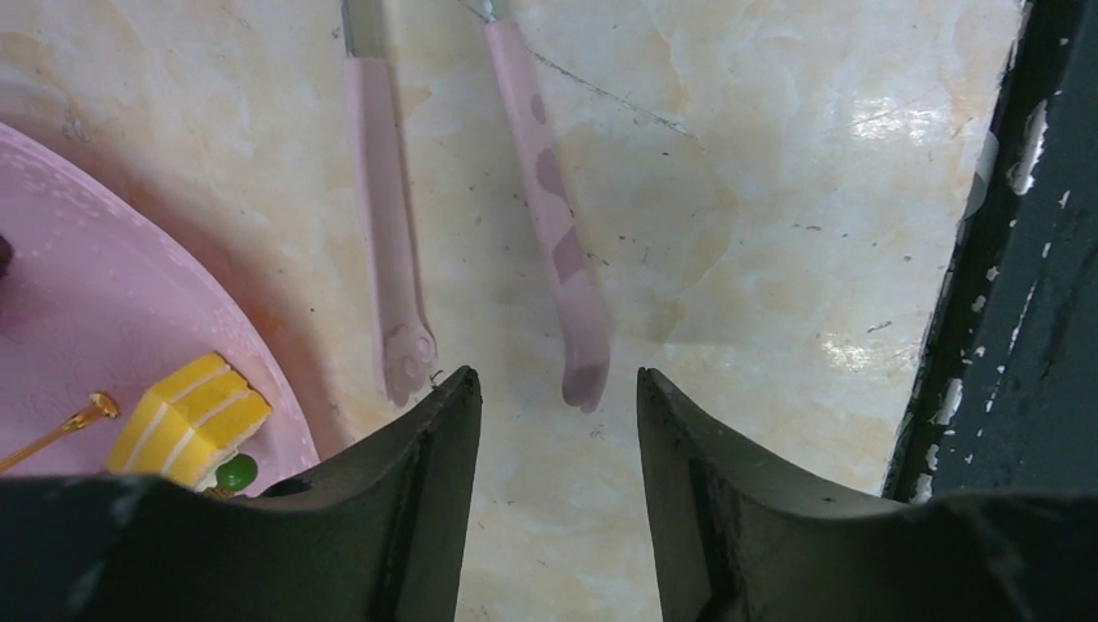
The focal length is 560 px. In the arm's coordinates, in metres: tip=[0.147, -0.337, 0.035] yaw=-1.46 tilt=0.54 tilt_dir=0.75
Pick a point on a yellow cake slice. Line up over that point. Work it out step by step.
Yellow cake slice: at (200, 414)
Spot straight below the gripper: (584, 344)
Offset right in the picture ≈ -0.129 m
Offset up in the picture ≈ -0.034 m
Picture right, in the arm's axes = (cos(yaw), sin(yaw)) = (cos(-1.46), sin(-1.46)) = (0.111, -0.994)
Picture up, in the arm's axes = (-sin(yaw), cos(yaw)) = (0.994, 0.111)
Move = offset right * picture right + offset up * picture up = -0.129 * (0.111, -0.994) + (-0.034) * (0.994, 0.111) = (-0.048, 0.124) m
New position = tip + move = (0.147, -0.337) + (-0.048, 0.124) = (0.099, -0.213) m
Distance to move = sqrt((-0.048)^2 + 0.124^2) = 0.133 m
Lined up before moving (within 0.02 m)? 0.133 >= 0.02, so no
